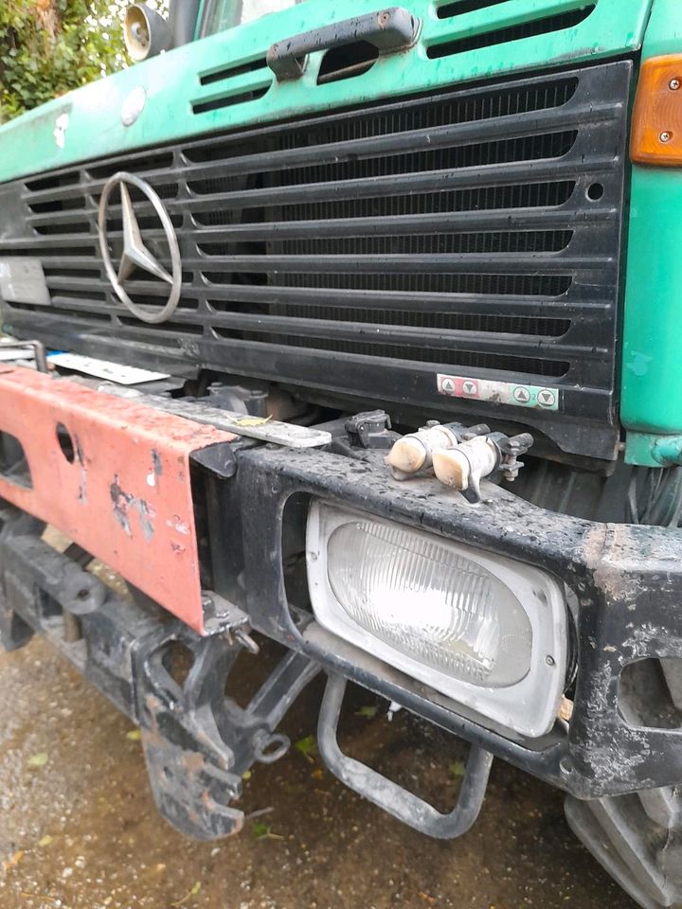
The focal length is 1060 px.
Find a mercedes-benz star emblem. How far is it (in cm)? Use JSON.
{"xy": [139, 248], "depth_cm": 136.9}
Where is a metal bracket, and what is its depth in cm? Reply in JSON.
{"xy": [207, 727], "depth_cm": 119.6}
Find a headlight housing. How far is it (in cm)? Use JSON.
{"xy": [443, 614], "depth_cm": 98.1}
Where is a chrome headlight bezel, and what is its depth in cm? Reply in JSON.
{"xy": [518, 577], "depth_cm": 92.2}
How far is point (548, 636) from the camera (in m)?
0.91
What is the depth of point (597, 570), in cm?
86.0
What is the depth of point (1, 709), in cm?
173.4
